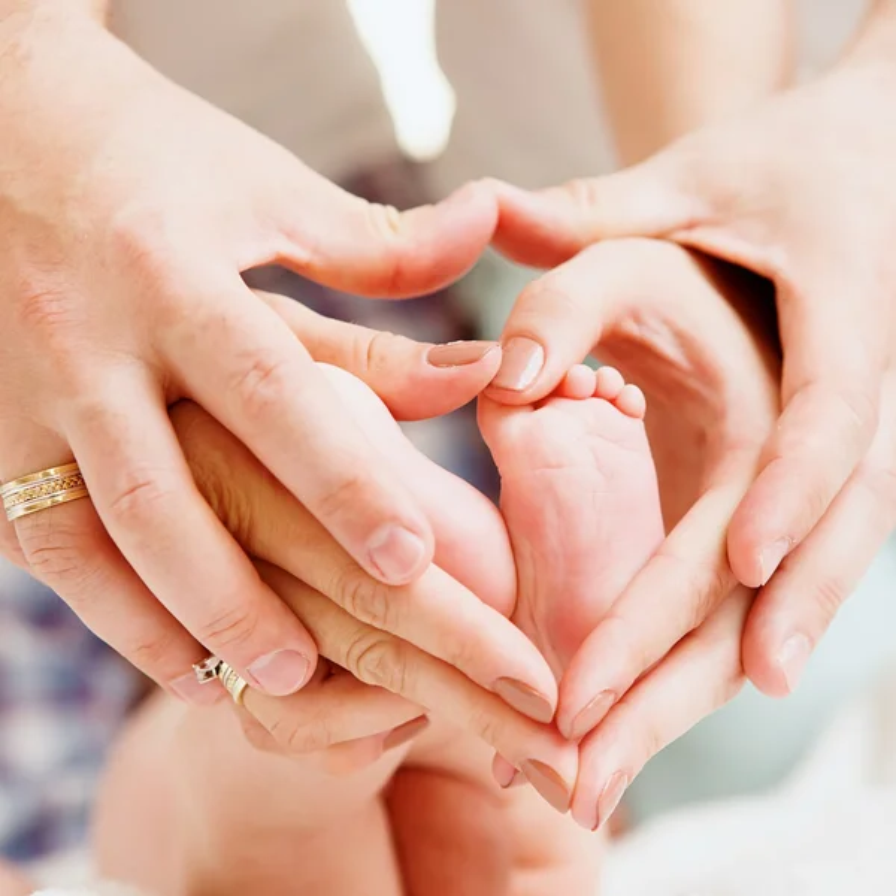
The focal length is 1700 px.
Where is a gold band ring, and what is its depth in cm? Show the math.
Position in the image: (223, 677)
Opposite edges: (196, 663), (244, 692)
Span in the image = sqrt((244 - 196)**2 + (692 - 663)**2) = 56 px
Real span ~ 1.2 cm
Depth = focal length * real span / span in the image = 1700 * 1.2 / 56 = 36.4 cm
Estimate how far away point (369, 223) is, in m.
0.372
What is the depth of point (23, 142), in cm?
35.1
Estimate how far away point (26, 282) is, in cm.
34.3
